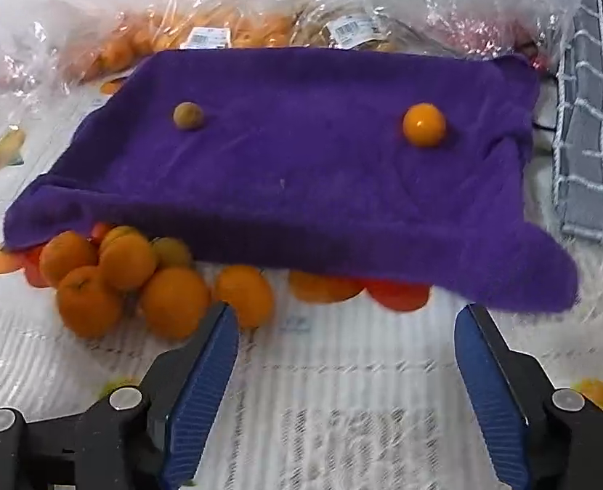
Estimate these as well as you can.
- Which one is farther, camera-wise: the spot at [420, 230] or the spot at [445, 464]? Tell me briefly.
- The spot at [420, 230], I'd say.
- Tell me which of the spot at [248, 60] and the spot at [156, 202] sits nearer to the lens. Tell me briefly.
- That's the spot at [156, 202].
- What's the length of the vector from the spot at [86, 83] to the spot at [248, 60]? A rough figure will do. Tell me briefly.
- Roughly 22cm in a straight line.
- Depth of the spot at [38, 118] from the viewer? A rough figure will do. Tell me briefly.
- 42cm from the camera.
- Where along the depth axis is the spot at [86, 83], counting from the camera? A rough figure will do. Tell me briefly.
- 46cm.
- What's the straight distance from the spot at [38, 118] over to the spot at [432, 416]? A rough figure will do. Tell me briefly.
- My estimate is 48cm.
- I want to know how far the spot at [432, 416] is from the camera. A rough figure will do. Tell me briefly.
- Its depth is about 20cm.
